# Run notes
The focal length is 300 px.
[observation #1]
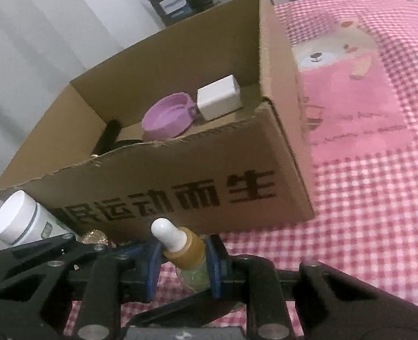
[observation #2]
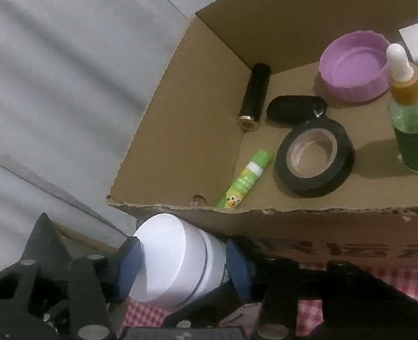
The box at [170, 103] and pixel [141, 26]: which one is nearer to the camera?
the box at [170, 103]
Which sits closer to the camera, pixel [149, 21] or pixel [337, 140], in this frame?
pixel [337, 140]
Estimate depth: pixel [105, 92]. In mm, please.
1132 millimeters
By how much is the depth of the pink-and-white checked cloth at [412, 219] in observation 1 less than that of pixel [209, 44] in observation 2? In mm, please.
113 millimeters
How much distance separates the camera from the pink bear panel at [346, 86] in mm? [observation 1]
290 millimeters
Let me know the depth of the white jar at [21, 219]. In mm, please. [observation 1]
224 millimeters
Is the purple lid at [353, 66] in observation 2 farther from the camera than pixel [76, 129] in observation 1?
no
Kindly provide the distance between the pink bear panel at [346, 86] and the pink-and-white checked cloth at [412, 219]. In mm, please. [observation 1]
166 millimeters
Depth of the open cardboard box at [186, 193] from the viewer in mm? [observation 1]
208 millimeters
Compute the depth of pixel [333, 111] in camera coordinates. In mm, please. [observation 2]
247 millimeters
